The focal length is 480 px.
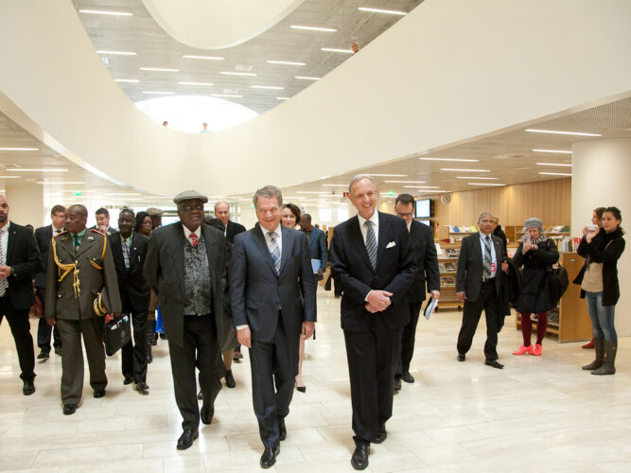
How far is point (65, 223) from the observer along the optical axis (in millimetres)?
4360

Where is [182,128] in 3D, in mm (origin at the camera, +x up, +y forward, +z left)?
(5268, 23486, 6477)

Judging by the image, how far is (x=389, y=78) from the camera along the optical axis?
32.3 feet

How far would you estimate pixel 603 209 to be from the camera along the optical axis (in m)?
5.78

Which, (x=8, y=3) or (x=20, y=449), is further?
(x=8, y=3)

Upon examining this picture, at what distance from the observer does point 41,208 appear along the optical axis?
13.0m

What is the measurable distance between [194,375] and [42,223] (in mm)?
10847

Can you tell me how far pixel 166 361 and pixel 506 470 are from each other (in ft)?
14.1

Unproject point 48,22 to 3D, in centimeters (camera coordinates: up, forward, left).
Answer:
(296, 670, 368)

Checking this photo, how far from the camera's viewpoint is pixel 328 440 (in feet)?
11.9

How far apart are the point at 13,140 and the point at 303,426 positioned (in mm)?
5955

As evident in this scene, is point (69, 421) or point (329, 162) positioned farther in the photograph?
point (329, 162)

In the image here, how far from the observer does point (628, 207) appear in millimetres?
7181

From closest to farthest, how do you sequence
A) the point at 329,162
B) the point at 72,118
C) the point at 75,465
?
1. the point at 75,465
2. the point at 72,118
3. the point at 329,162

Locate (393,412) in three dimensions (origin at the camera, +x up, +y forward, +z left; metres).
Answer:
(-1.55, 4.20, -0.68)

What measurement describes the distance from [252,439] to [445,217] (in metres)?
18.4

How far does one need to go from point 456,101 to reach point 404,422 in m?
5.52

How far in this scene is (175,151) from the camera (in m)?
19.8

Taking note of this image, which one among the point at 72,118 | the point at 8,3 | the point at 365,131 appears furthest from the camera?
the point at 365,131

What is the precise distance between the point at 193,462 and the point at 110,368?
9.66 feet

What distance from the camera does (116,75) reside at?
64.4ft

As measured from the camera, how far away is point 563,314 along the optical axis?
22.7 ft

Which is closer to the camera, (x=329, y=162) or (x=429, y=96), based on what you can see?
(x=429, y=96)
